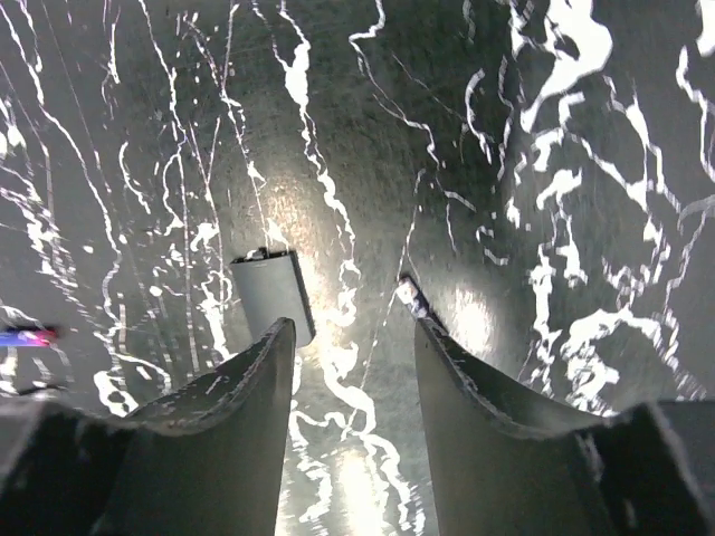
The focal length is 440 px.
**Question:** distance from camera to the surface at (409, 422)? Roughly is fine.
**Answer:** Close to 27 cm.

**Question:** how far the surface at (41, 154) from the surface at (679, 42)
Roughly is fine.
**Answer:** Estimated: 33 cm.

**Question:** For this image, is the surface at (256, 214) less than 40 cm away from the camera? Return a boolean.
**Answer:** true

